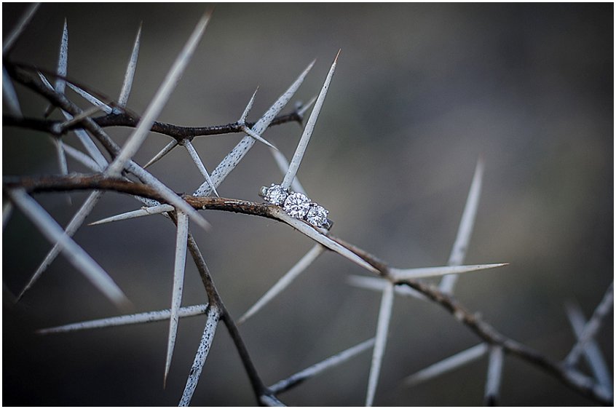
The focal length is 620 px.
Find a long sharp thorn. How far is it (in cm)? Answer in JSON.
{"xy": [176, 287], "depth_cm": 12.8}
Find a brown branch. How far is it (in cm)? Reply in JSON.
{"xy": [375, 262], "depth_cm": 15.6}
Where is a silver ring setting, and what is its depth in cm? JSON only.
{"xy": [297, 205], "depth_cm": 13.6}
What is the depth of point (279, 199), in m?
0.136
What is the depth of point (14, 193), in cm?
10.6
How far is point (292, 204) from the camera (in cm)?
13.6
